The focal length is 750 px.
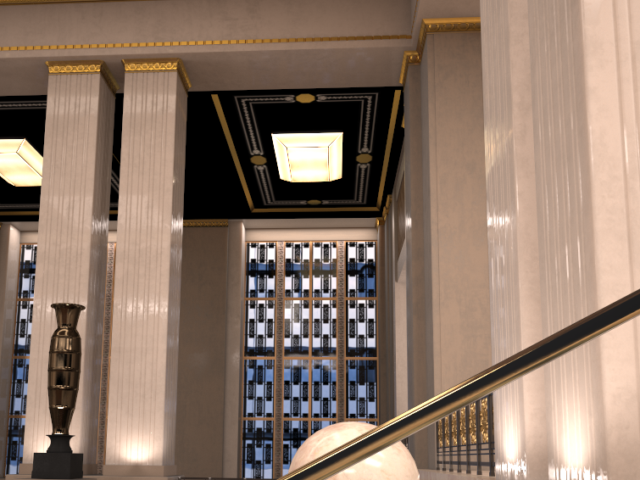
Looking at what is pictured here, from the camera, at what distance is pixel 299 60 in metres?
10.2

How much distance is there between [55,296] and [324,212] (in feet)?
26.2

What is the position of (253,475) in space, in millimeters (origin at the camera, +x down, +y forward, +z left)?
(5051, 15579, 1414)

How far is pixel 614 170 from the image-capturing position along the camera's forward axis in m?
2.69

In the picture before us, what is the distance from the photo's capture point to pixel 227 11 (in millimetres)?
10105

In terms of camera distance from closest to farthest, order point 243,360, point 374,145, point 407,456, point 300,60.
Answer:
point 407,456 → point 300,60 → point 374,145 → point 243,360

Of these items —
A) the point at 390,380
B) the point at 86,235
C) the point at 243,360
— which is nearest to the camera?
the point at 86,235

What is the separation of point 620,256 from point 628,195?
219 mm

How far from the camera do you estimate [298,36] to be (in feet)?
32.7

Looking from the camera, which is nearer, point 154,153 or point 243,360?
point 154,153

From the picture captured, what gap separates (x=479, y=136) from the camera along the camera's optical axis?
29.3ft

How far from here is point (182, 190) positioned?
10.2 m

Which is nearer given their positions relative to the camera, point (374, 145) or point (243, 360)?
point (374, 145)

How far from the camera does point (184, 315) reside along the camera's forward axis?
52.3 feet

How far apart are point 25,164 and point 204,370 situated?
545 centimetres

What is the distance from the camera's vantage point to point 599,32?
2840 mm

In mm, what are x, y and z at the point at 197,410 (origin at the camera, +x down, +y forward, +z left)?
(3587, 15352, 2589)

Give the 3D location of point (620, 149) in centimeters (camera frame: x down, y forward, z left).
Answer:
(-31, 272, -104)

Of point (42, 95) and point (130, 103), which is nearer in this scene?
point (130, 103)

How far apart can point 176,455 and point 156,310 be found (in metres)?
7.02

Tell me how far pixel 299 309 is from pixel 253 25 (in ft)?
25.8

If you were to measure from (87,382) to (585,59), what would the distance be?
7755 mm

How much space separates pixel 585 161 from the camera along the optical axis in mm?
2755
